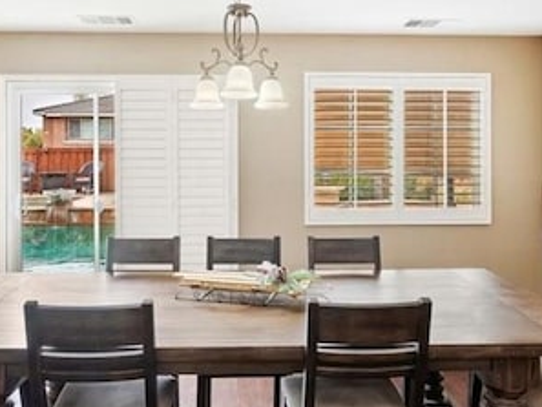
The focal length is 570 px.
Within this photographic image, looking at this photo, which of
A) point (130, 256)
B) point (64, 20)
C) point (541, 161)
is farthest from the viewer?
point (541, 161)

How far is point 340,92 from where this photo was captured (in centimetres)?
476

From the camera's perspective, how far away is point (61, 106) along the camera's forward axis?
4.68m

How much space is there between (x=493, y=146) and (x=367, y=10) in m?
1.83

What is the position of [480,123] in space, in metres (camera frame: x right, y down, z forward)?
(1.78, -0.70, 4.89)

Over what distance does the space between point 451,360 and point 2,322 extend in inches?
68.5

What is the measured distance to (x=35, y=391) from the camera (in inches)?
80.8

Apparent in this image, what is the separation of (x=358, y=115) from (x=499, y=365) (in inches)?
115

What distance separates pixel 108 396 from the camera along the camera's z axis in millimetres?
2370

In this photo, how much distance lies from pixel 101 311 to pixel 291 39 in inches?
129

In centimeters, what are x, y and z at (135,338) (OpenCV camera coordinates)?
(-46, 45, 201)

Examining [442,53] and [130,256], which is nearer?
[130,256]

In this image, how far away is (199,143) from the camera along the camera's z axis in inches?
185

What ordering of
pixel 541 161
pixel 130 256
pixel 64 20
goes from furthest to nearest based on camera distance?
pixel 541 161, pixel 64 20, pixel 130 256

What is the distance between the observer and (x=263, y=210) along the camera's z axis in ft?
15.8

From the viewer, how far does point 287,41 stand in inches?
183

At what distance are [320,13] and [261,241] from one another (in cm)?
169

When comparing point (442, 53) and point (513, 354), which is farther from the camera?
point (442, 53)

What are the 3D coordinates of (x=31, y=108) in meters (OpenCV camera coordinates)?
(-2.01, -0.81, 4.68)

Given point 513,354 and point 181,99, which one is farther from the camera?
point 181,99

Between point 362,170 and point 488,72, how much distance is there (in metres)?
1.37

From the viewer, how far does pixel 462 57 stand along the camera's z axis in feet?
15.8

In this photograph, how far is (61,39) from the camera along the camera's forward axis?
4.53 metres
